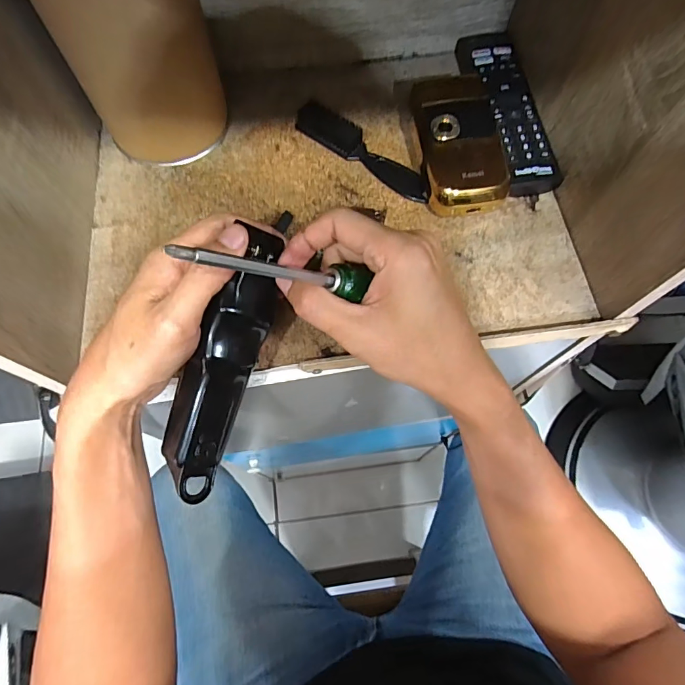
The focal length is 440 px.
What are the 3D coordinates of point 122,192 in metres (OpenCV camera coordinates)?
(-0.184, -0.125, 0.368)

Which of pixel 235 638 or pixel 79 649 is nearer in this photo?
pixel 79 649

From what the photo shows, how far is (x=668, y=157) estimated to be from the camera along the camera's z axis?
0.248 m

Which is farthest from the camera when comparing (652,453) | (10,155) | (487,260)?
(652,453)

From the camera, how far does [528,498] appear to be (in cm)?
28.9

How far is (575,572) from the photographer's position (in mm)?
307

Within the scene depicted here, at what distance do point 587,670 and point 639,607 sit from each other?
0.059 metres

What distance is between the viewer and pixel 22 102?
0.932 ft

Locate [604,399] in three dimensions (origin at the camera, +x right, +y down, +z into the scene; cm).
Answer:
(66.3, 14.5, 111.5)

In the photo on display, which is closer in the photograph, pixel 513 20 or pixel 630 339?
pixel 513 20

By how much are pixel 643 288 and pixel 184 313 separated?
0.281 metres

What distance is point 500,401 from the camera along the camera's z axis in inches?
10.36

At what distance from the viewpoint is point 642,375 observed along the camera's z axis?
1.025 m

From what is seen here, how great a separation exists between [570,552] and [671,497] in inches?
35.65

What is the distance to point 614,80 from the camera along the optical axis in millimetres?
284

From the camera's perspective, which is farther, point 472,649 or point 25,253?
point 472,649

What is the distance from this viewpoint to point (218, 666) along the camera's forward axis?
0.488m

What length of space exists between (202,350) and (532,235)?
0.873 feet

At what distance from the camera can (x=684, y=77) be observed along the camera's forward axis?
233 mm

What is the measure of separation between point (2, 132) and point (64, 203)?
0.064 m

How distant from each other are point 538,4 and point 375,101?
14.7cm

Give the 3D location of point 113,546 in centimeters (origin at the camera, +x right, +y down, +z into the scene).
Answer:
(-14.8, 13.2, 28.4)

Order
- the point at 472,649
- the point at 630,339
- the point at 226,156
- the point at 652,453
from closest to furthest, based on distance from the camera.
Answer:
the point at 226,156 < the point at 472,649 < the point at 652,453 < the point at 630,339
